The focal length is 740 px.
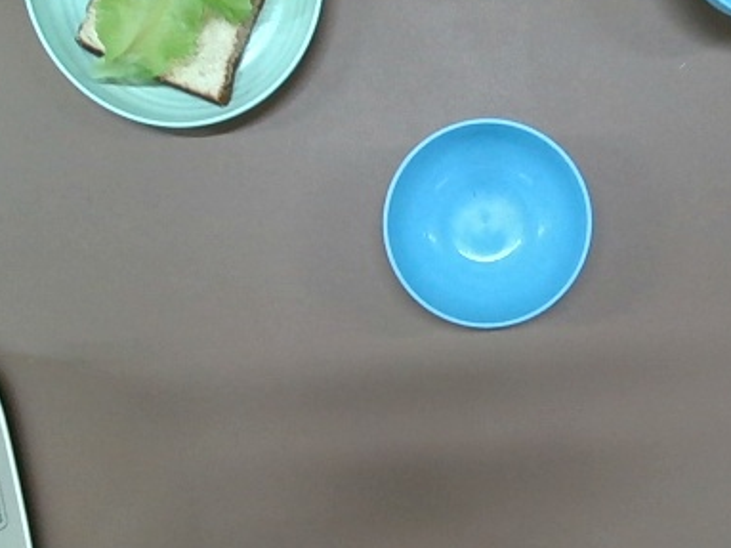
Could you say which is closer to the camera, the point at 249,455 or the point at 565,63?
the point at 565,63

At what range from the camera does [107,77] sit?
52.5 cm

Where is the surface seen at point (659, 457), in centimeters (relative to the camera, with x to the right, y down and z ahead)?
(21.8, 13.6, 52.2)

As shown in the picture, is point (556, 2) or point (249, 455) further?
point (249, 455)

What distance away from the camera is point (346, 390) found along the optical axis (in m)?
0.546

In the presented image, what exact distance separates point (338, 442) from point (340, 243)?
0.482 feet

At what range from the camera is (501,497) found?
539 mm

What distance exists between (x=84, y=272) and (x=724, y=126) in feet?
1.535

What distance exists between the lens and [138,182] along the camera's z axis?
551 mm

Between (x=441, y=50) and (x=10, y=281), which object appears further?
(x=10, y=281)

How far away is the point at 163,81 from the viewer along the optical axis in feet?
1.731

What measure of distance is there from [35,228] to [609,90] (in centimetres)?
42.0

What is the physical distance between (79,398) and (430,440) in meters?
0.263

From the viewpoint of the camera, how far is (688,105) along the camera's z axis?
0.499 metres

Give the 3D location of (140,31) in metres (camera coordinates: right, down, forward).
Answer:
(-0.143, -0.156, 0.507)

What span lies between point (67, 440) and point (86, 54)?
10.97 inches

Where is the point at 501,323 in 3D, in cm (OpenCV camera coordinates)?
(8.9, 3.3, 47.7)

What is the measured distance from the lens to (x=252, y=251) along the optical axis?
54.6cm

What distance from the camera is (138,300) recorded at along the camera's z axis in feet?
1.835

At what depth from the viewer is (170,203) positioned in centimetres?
55.0

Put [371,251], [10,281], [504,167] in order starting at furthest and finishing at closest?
[10,281], [371,251], [504,167]

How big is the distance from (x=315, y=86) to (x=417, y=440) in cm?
26.3

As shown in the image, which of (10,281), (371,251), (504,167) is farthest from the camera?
(10,281)
